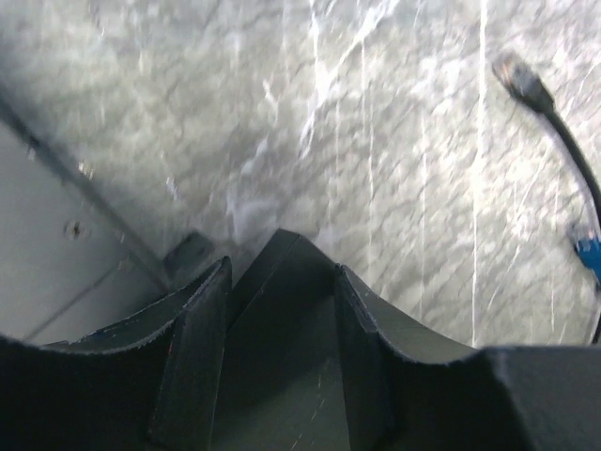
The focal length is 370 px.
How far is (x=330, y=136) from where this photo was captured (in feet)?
0.57

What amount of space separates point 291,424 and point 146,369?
113 millimetres

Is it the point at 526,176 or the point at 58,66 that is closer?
the point at 58,66

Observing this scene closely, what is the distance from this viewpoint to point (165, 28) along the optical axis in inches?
5.57

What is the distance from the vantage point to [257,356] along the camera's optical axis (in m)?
0.15

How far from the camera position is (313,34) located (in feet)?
0.54

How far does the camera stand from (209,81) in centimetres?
15.0

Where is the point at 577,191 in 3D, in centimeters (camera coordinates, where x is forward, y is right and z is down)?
(25.3, 19.4, -2.6)

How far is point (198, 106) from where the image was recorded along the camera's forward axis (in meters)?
0.15

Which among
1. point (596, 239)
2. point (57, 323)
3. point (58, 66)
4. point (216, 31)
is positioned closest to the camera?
point (57, 323)

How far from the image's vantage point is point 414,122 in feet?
0.63

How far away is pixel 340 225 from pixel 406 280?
0.172 feet

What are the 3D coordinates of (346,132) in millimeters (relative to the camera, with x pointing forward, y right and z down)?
(177, 23, -46)

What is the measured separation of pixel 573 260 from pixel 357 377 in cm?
24.6

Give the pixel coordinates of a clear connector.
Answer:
(515, 73)

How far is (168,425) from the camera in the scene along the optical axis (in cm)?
7.7

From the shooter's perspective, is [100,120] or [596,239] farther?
[596,239]

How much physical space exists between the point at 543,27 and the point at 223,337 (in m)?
0.26
